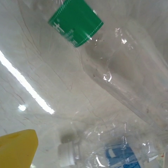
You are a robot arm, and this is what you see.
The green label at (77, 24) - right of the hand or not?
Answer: No.
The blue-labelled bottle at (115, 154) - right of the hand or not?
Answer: Yes.
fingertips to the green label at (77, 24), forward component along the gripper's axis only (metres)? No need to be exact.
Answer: 0.03m.
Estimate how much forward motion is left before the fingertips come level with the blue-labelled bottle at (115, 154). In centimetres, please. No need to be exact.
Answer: 9cm.
